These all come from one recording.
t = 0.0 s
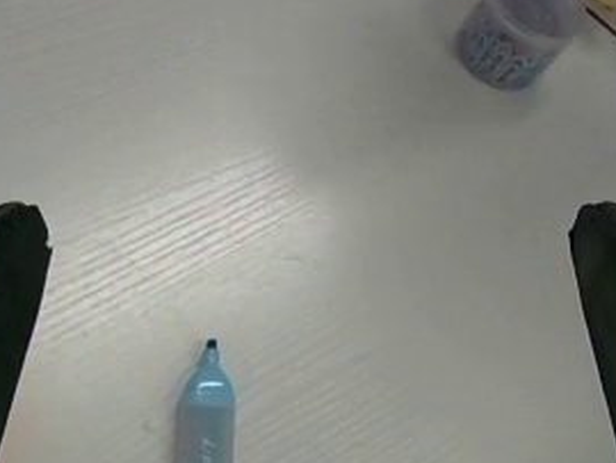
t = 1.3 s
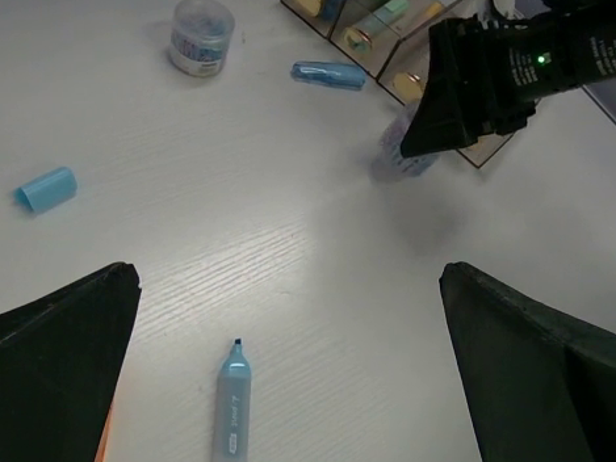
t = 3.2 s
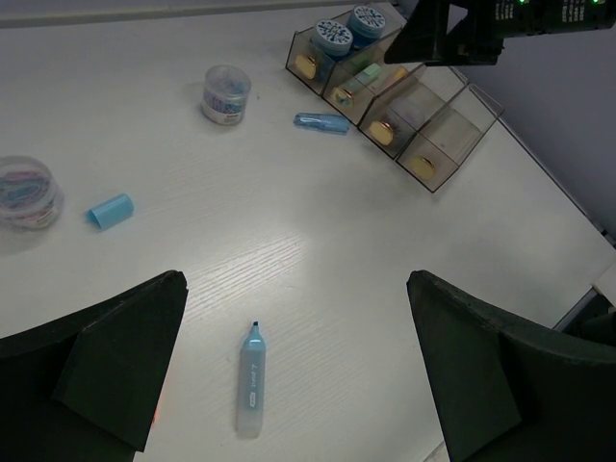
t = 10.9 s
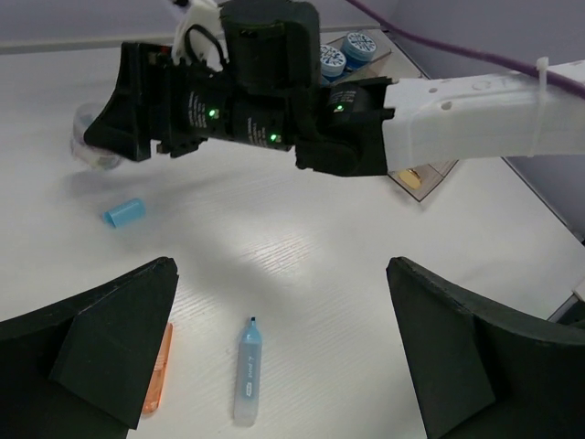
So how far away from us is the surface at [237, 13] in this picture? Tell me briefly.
It's roughly 247 mm from the lens.

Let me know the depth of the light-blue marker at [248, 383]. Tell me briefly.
Estimated at 357 mm.

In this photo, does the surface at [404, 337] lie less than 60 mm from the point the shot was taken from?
no

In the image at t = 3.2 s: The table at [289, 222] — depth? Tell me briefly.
About 466 mm from the camera.

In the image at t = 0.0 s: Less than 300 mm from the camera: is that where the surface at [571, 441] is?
no

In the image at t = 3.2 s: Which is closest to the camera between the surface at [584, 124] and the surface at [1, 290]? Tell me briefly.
The surface at [1, 290] is in front.

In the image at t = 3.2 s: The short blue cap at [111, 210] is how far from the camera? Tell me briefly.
Somewhere near 383 mm.

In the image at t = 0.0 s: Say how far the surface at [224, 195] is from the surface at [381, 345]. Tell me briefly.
Best guess: 105 mm.

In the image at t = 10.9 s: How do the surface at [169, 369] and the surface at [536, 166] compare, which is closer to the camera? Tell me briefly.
The surface at [169, 369] is the nearer one.

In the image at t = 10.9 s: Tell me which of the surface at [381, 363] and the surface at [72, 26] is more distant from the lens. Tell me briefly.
The surface at [72, 26] is the farther one.

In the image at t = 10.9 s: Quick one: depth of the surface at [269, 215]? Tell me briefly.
Around 481 mm.

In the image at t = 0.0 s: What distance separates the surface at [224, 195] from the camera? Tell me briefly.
Estimated at 441 mm.

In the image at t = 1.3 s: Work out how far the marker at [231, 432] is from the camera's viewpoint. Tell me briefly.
Approximately 358 mm.

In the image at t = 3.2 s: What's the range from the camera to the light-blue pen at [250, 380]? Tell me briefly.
It's roughly 355 mm from the lens.

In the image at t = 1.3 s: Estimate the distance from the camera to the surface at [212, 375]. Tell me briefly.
Maybe 382 mm.

